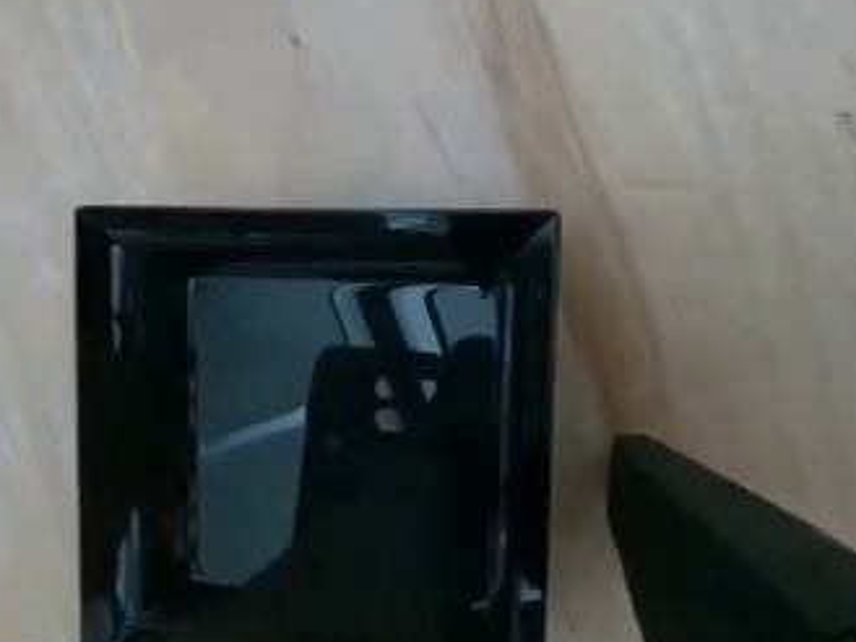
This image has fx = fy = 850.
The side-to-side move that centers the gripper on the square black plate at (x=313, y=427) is 3 cm to the left.
